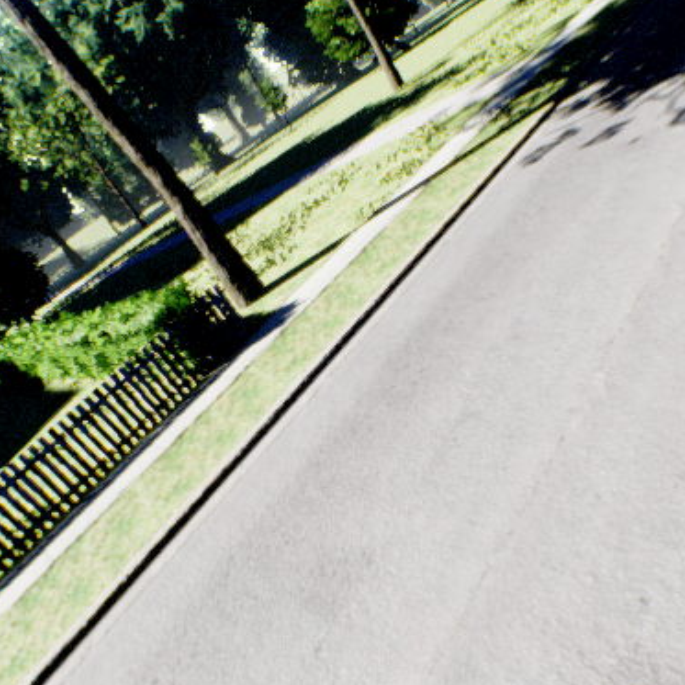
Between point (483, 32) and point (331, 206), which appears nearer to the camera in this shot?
point (331, 206)

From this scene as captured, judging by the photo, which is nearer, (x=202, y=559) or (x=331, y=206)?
(x=202, y=559)

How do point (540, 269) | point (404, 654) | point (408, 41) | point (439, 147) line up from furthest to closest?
point (408, 41), point (439, 147), point (540, 269), point (404, 654)

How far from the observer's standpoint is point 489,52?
26.8 metres

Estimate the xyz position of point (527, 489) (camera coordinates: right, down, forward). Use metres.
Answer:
(1.49, 1.19, 4.72)

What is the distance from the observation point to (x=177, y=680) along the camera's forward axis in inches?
203

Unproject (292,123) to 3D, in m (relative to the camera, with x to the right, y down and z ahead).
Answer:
(-6.44, -28.09, 76.37)

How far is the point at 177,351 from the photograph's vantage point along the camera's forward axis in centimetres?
1151

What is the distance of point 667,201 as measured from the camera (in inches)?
284

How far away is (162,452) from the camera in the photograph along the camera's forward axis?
31.1ft

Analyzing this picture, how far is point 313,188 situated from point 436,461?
772 inches

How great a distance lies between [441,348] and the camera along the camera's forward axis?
7.39 m

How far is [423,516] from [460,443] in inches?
34.7

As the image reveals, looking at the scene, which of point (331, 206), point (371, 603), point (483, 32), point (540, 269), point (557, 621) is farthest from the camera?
point (483, 32)

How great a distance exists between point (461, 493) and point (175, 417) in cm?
674

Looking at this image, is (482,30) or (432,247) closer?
(432,247)

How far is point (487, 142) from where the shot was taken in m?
13.8

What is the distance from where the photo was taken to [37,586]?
8.01 m

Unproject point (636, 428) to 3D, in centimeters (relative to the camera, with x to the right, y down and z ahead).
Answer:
(229, 68, 461)

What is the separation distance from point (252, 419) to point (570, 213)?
543 cm

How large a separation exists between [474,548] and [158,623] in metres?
3.53

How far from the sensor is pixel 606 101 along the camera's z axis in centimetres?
1170

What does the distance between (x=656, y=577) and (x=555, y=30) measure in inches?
901
